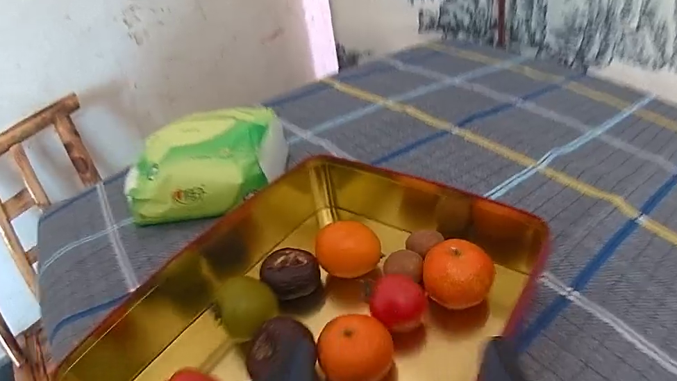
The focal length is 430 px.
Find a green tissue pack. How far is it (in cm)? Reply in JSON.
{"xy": [201, 165], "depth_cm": 30.8}
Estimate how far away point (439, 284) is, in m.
0.232
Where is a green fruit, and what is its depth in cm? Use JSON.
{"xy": [246, 303], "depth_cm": 21.8}
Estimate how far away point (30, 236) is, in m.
0.671
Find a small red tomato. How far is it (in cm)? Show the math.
Location: (397, 303)
Endpoints: (372, 292), (423, 313)
Size in the image = sqrt((423 - 372)**2 + (313 - 292)**2) = 55 px
True size ~ 2.9 cm
Depth = focal length * true size / size in the image = 430 * 2.9 / 55 = 22.7 cm
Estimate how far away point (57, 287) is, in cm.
27.5
